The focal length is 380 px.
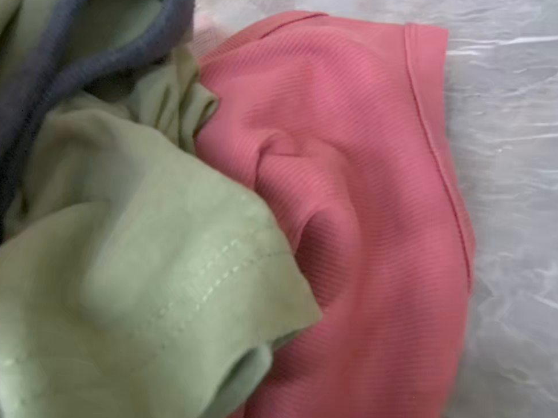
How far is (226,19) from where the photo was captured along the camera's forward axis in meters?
0.304

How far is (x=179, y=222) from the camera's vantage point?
3.42 inches

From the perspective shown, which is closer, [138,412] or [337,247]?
[138,412]

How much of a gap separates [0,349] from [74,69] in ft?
0.228

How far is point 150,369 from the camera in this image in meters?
0.074

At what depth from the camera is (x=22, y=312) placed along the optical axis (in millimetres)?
69

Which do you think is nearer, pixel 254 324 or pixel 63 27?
pixel 254 324

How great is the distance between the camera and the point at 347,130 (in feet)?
0.477

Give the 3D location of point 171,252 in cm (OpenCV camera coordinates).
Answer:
(-2.4, 0.9, 8.5)

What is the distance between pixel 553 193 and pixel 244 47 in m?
0.131

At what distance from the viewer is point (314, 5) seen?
26.5 centimetres

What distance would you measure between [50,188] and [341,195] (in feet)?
0.255

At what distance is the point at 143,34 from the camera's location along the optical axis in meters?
0.115

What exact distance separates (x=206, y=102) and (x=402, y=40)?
0.300ft

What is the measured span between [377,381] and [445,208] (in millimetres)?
58

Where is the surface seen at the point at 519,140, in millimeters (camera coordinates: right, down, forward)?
(102, -27, 166)

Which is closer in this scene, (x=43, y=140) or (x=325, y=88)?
(x=43, y=140)

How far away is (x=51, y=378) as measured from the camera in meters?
0.065

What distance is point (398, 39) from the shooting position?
0.173 meters

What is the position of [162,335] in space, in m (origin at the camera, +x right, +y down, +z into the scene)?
(-0.024, 0.025, 0.077)

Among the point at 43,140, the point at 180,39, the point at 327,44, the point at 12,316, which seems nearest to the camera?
the point at 12,316

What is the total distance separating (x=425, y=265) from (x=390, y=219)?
1.8cm

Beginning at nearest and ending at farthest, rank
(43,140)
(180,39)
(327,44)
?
(43,140), (180,39), (327,44)
